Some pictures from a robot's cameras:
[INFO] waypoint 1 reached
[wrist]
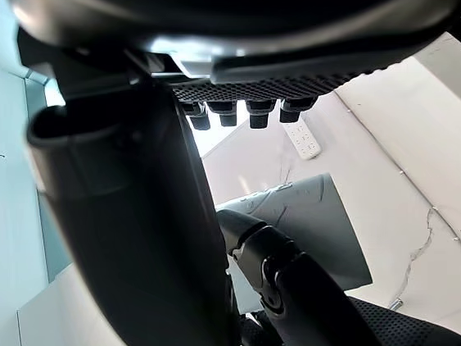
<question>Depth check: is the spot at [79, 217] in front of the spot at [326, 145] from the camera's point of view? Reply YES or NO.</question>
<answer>YES</answer>
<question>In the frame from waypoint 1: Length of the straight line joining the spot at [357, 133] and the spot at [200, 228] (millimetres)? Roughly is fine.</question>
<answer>Around 836mm, point to point.</answer>
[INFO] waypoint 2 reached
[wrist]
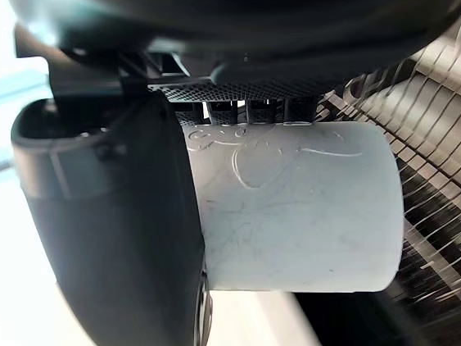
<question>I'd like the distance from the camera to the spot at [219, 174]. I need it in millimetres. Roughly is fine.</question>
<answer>Close to 81mm.</answer>
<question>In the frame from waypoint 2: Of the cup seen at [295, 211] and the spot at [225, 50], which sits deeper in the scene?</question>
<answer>The cup seen at [295, 211], it's more distant.</answer>
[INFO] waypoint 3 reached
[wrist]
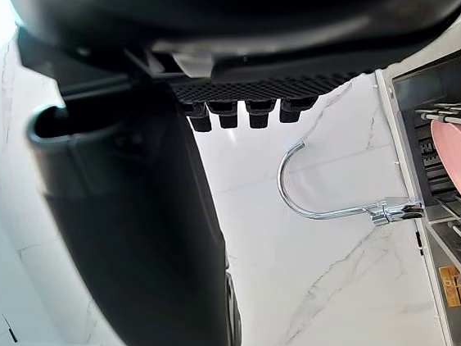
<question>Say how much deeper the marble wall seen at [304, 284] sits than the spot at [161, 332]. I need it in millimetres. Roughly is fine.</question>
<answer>Approximately 709mm.</answer>
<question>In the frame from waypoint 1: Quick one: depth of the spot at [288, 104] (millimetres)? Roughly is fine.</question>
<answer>About 112mm.</answer>
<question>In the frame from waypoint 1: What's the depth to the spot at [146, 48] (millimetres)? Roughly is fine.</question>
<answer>About 51mm.</answer>
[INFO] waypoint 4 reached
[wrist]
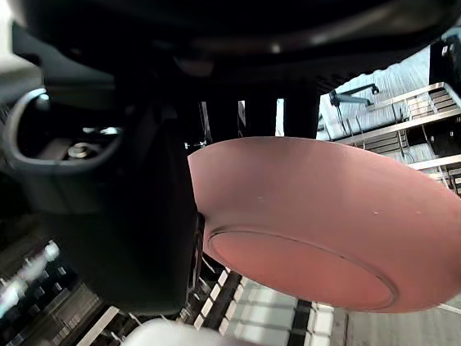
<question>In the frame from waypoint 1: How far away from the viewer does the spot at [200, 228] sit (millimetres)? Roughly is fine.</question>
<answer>64mm.</answer>
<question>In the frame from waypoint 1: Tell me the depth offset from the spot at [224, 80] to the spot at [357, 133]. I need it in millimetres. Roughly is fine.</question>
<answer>713mm more distance.</answer>
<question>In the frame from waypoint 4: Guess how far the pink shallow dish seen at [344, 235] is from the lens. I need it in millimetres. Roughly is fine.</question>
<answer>That's 81mm.</answer>
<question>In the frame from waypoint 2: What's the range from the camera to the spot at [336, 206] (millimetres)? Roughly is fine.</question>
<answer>Approximately 76mm.</answer>
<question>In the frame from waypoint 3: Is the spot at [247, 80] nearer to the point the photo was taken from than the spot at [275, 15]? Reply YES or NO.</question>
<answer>NO</answer>
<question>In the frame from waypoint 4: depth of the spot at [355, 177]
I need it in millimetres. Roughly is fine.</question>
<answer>It's 77mm away.</answer>
